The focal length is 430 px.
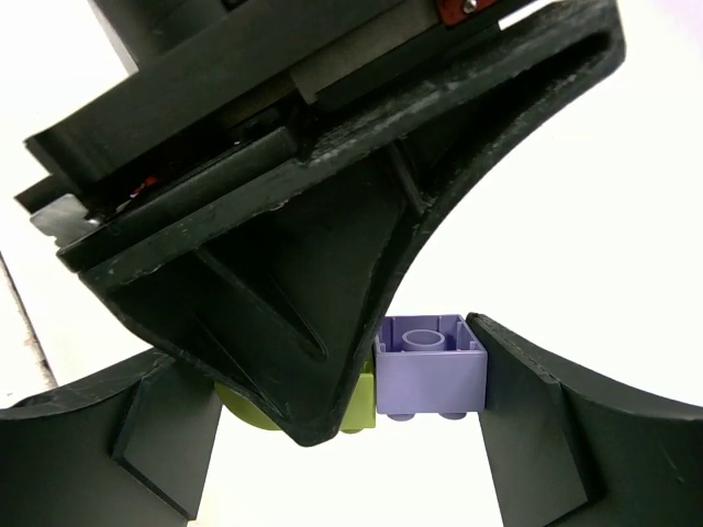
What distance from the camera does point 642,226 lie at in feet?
1.180

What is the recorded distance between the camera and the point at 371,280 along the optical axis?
0.093 m

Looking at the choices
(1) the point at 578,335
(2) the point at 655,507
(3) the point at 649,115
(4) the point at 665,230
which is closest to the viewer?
(2) the point at 655,507

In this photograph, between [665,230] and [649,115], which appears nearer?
[665,230]

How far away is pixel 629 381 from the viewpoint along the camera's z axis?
0.330 m

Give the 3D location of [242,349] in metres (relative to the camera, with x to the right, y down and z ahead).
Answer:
(-0.025, 0.021, 0.102)

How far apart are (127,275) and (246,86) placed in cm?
4.0

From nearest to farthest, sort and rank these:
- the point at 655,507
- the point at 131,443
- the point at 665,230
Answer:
1. the point at 655,507
2. the point at 131,443
3. the point at 665,230

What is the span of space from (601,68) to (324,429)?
9.7cm

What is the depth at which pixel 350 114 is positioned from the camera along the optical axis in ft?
0.239

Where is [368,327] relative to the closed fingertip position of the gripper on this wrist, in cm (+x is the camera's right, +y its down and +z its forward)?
(0.5, -0.6, -5.3)

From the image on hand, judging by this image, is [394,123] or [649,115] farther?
[649,115]

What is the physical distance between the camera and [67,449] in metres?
0.063

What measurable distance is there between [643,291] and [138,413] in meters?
0.385

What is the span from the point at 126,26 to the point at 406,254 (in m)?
0.063

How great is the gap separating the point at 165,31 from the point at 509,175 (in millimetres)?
339

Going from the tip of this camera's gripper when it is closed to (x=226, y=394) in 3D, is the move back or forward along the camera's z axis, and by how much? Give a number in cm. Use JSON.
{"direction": "back", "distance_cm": 2.8}

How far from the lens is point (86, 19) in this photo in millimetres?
373

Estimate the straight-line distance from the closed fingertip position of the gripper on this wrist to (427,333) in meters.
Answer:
0.027

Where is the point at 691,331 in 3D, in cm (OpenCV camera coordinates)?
(27.5, 5.6, 34.2)

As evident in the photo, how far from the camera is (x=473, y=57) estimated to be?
0.066 metres

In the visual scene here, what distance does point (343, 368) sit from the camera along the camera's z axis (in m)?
0.105

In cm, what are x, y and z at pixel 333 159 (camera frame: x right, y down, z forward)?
(-0.2, -1.6, 6.8)

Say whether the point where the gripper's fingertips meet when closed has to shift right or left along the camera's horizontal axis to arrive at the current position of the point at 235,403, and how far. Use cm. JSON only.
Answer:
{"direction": "left", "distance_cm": 3.1}

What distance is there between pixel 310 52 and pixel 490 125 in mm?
32

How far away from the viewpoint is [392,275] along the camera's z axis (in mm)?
88
